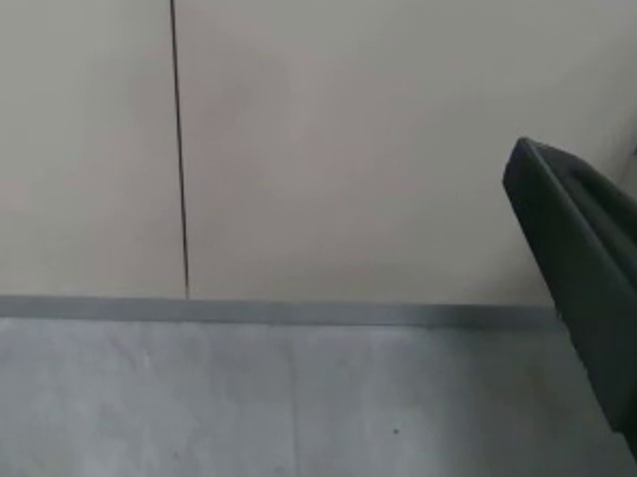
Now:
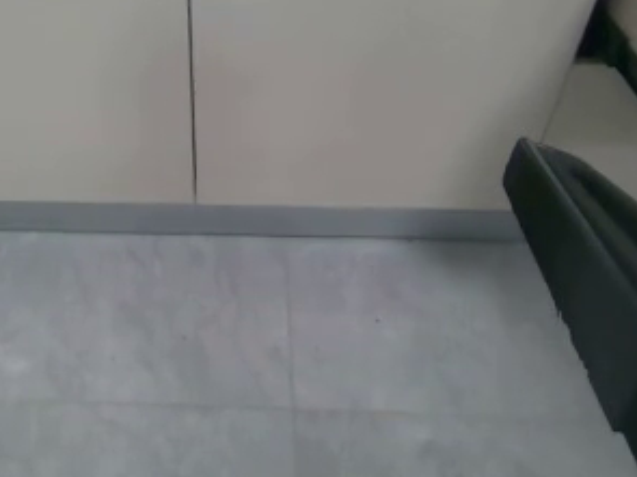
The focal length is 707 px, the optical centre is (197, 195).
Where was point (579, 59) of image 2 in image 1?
out of view
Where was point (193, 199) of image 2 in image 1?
[185, 294]
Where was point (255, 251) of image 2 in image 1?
[257, 341]
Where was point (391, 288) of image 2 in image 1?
[412, 388]
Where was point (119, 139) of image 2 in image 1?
[98, 231]
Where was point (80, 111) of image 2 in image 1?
[52, 202]
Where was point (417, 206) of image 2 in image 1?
[443, 300]
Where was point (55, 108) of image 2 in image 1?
[22, 200]
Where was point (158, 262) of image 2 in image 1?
[147, 355]
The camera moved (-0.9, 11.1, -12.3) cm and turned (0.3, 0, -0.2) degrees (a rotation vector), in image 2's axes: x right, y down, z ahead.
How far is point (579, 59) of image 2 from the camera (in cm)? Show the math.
Match in image 1: out of view, so can't triangulate
Depth by eye ≈ 77.3 cm
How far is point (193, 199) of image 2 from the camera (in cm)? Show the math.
Match in image 1: (185, 294)
Lens distortion: small
Without the rotation = (185, 294) rotated by (-0.3, 0, 0.2) degrees = (185, 298)
Shift in y = 298 - 199 = 99 px
Pixels from centre = 298 - 195 = 103 px
Depth = (focal length × move down - pixels from centre × move ahead) / shift = (707 × 11.1 - 103 × (-12.3)) / 99 = (7847.7 - (-1266.9)) / 99 = 9114.6 / 99 = 92.1 cm
